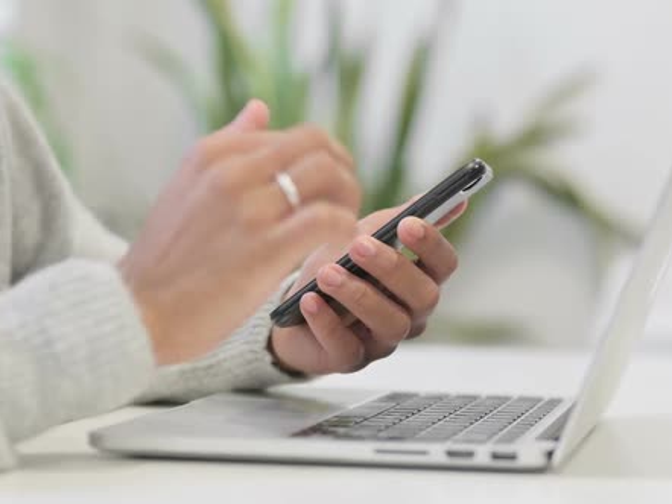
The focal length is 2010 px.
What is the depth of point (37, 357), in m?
0.944
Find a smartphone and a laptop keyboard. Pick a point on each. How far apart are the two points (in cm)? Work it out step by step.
Smartphone: pixel (388, 233), depth ≈ 108.0 cm
Laptop keyboard: pixel (438, 418), depth ≈ 106.0 cm
Offset across the image ≈ 10.1 cm
Depth offset = 108.0 − 106.0 = 2.0 cm
Total distance = √(offset across the image² + depth offset²) = √(10.1² + 2.0²) = 10.3 cm
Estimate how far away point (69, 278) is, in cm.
97.2
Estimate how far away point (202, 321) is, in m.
1.032
